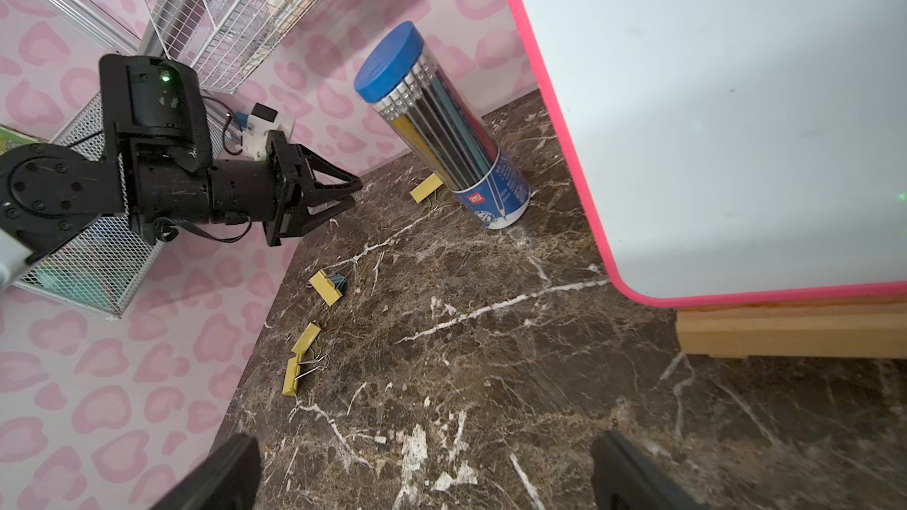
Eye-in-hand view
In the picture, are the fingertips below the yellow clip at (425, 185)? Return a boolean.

True.

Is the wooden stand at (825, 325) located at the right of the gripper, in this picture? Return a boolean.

true

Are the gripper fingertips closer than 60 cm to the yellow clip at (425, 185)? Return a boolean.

true

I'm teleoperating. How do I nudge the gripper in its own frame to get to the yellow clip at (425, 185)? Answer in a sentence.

The gripper should go 0.4 cm to the right, 6.0 cm down and 44.4 cm forward.

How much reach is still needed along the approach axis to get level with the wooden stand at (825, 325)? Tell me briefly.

Looks like 6.4 cm.

